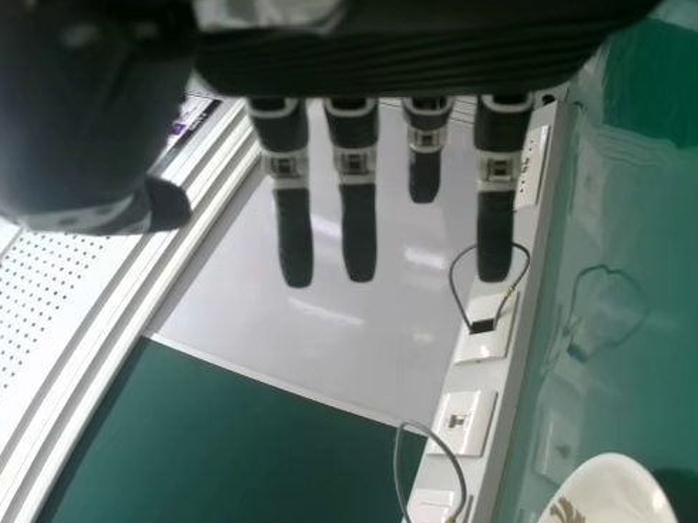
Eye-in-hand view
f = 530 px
The surface at (289, 508) sits six hundred eighty-four millimetres from the camera.
The vector from the surface at (178, 378) to the surface at (289, 508) has a length of two hundred sixty-five millimetres.
Relative to the camera, the surface at (533, 321) sits at a depth of seven hundred ten millimetres.
The surface at (539, 138) has a depth from the camera of nine hundred seventy-six millimetres.
Comparing the surface at (174, 488) with the surface at (163, 339), the object at greater depth is the surface at (163, 339).
From the lens, the surface at (178, 378) is about eight hundred one millimetres away.
